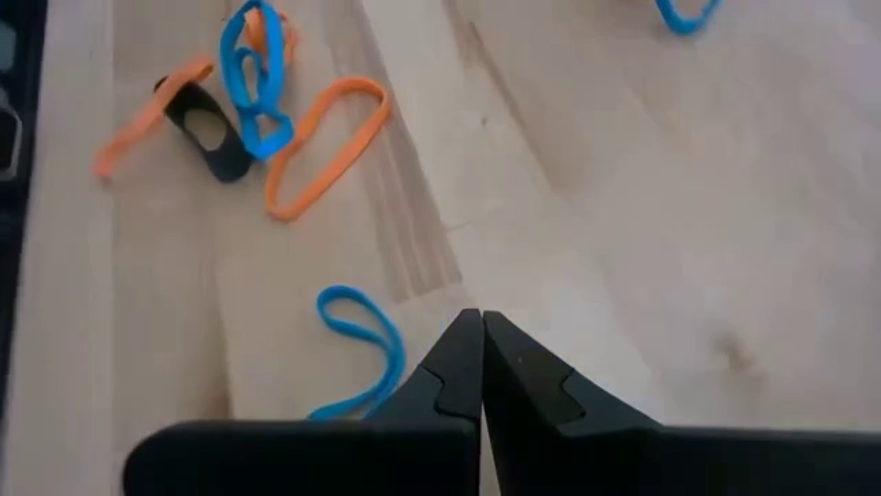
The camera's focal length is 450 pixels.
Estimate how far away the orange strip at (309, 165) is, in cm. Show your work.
Real size ≈ 7.6 cm
Edges: (271, 215), (373, 81)
Size in the image = sqrt((373 - 271)^2 + (215 - 81)^2) = 168 px
Depth = focal length * real size / size in the image = 450 * 7.6 / 168 = 20.4 cm
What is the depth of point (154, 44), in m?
0.245
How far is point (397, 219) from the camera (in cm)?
17.8
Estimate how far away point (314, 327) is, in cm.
16.6
